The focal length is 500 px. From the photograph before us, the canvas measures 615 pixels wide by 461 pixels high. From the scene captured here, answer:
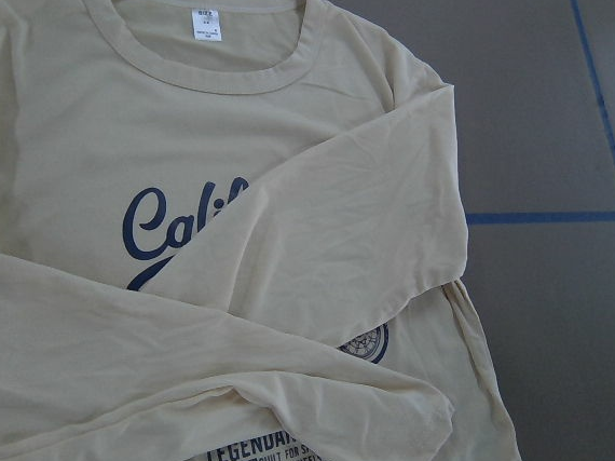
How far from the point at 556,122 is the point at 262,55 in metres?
0.316

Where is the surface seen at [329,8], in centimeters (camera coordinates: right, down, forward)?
(1.9, -18.7, 42.5)

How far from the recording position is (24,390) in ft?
0.886

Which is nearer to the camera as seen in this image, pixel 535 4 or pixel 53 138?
pixel 53 138

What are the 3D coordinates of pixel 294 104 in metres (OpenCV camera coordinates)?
(-0.010, -0.098, 0.389)

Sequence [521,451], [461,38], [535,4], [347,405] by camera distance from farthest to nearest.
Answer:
[535,4] → [461,38] → [521,451] → [347,405]

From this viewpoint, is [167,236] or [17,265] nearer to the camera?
[17,265]

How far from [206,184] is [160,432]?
6.28 inches

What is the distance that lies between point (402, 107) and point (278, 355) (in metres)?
0.227

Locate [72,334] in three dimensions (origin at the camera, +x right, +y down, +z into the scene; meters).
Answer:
(-0.135, 0.060, 0.286)

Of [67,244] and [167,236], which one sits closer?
[67,244]

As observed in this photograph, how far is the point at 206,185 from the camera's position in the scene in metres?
0.344

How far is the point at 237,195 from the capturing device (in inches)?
13.66

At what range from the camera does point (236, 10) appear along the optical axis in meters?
0.391

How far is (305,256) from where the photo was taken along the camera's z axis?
35.5cm

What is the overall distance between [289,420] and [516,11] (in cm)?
47.7

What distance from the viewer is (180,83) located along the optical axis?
355 mm

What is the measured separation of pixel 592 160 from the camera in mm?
524

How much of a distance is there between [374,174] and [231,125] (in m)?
0.117

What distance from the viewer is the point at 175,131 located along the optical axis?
1.131 ft

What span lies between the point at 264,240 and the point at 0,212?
16.0 cm

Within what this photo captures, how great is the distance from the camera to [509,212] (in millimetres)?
456

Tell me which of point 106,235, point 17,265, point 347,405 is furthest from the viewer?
point 347,405
